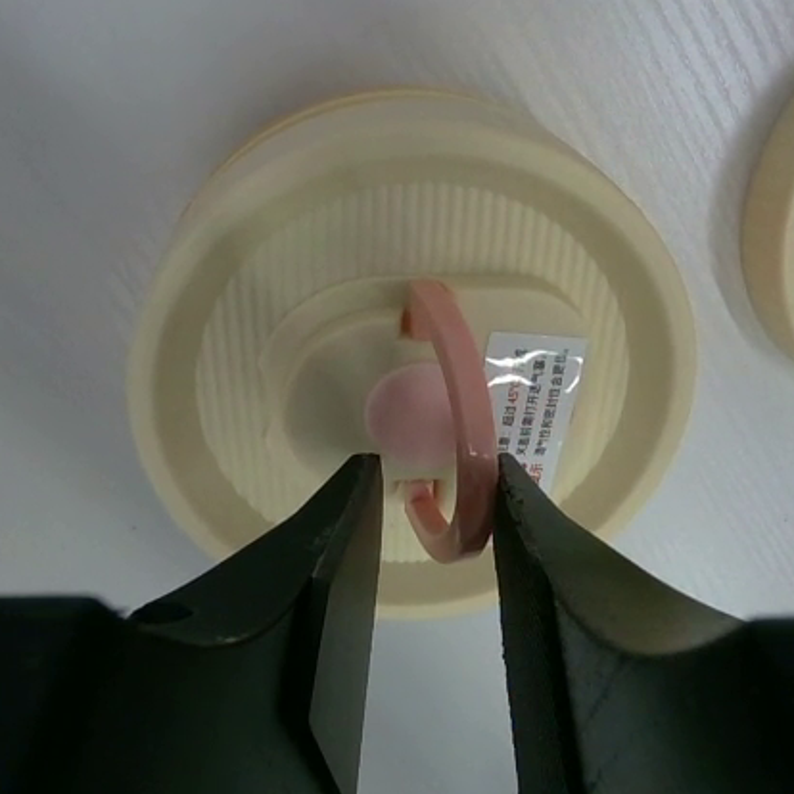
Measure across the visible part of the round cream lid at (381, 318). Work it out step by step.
Actual span ≈ 11.1 cm
Edge pixels: (136, 334), (688, 300)
Apparent span = √((688 − 136)² + (334 − 300)²) = 553 px
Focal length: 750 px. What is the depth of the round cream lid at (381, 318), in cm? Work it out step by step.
Distance from the camera = focal length × actual span / apparent span = 750 × 11.1 / 553 = 15.1 cm
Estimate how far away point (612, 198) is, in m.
0.144
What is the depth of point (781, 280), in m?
0.204
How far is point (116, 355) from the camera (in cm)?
21.0
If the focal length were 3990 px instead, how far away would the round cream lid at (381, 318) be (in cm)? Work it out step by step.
Distance from the camera = focal length × actual span / apparent span = 3990 × 11.1 / 553 = 80.1 cm
